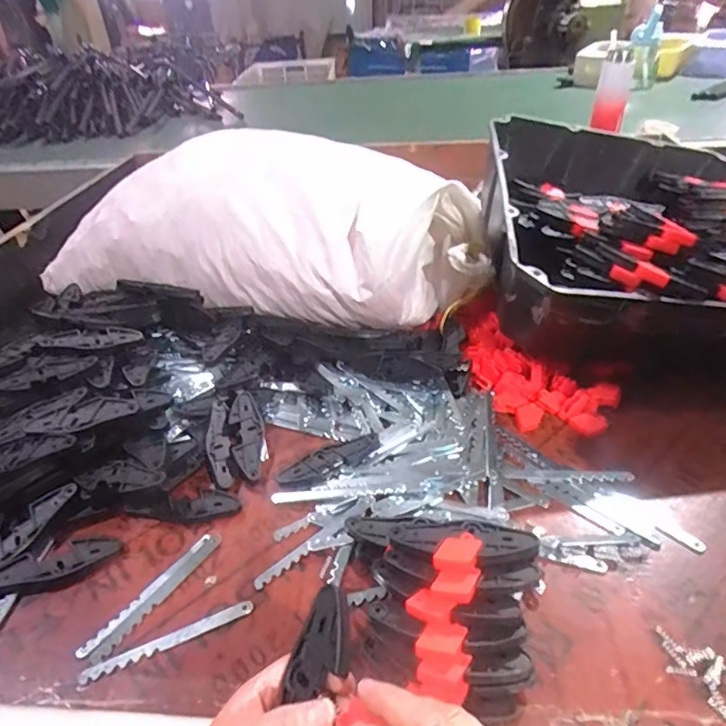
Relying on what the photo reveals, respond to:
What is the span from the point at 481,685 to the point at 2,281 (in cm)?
89.0

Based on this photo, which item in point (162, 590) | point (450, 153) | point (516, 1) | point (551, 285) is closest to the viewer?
point (162, 590)

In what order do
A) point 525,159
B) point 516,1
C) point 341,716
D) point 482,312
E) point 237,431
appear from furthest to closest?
1. point 516,1
2. point 525,159
3. point 482,312
4. point 237,431
5. point 341,716

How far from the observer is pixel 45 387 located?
26.11 inches

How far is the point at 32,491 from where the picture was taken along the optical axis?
56.8 cm

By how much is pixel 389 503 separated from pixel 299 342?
290mm

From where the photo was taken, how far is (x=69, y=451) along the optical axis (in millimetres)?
585

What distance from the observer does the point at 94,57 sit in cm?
162.0

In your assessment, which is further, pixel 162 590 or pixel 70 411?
pixel 70 411

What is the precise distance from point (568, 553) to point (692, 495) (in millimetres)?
168

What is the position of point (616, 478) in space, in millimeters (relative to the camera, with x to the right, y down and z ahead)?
(277, 126, 574)

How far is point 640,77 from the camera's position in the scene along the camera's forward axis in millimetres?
1640

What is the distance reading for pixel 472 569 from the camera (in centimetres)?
43.4

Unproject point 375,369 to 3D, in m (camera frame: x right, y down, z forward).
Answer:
(0.017, 0.009, 0.714)

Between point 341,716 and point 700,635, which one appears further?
point 700,635

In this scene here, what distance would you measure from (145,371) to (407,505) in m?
0.379

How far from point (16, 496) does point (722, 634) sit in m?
0.693

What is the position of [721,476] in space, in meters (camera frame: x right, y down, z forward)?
(0.394, 0.125, 0.577)

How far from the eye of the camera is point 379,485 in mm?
577

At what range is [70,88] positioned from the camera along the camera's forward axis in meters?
1.575

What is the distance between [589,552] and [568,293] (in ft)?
0.884

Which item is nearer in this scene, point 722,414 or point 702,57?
point 722,414

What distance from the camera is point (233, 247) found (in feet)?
2.495
